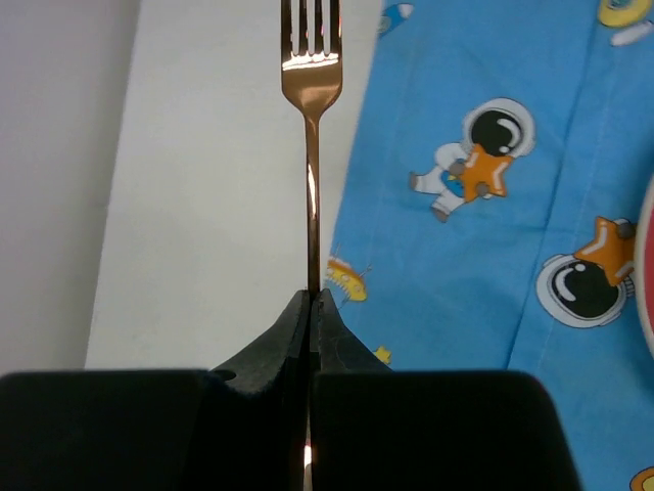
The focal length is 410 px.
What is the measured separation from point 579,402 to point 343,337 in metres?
0.167

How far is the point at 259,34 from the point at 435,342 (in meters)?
0.266

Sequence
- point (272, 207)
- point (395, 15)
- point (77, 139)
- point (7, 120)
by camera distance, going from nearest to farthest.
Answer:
point (395, 15), point (272, 207), point (7, 120), point (77, 139)

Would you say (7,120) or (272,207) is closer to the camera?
(272,207)

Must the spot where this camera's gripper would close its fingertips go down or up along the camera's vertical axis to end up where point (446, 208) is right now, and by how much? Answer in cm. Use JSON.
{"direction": "up", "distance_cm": 4.3}

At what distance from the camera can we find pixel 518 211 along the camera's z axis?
0.714ft

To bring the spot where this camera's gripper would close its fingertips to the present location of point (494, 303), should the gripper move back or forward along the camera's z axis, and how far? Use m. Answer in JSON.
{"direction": "forward", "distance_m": 0.072}

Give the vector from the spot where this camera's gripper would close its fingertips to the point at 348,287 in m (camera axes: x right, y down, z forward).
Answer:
(0.018, 0.007, 0.120)

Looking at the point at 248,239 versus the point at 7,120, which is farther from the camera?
the point at 7,120

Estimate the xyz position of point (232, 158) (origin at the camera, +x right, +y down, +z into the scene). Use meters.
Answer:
(-0.078, -0.073, 0.326)

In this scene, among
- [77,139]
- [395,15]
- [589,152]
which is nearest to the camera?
[589,152]

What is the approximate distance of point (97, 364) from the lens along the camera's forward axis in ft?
1.344

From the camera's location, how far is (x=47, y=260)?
1.310ft

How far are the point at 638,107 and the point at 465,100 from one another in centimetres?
8.3

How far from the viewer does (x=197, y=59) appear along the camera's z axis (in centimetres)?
35.2

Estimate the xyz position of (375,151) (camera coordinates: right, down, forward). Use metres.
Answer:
(0.030, -0.063, 0.262)

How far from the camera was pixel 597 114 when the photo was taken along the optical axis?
20.0cm

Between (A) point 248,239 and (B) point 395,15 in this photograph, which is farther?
(A) point 248,239

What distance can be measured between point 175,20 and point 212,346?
0.971 ft

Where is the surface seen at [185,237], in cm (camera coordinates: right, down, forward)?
(-12.5, -0.9, 35.1)

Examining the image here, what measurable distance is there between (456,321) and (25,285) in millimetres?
399

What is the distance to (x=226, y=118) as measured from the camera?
0.331 m

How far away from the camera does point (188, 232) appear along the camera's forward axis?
34.9 centimetres

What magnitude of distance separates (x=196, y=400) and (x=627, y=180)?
226 mm

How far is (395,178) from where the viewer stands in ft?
0.835

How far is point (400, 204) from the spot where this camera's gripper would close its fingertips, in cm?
12.4

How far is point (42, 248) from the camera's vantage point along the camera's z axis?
15.44 inches
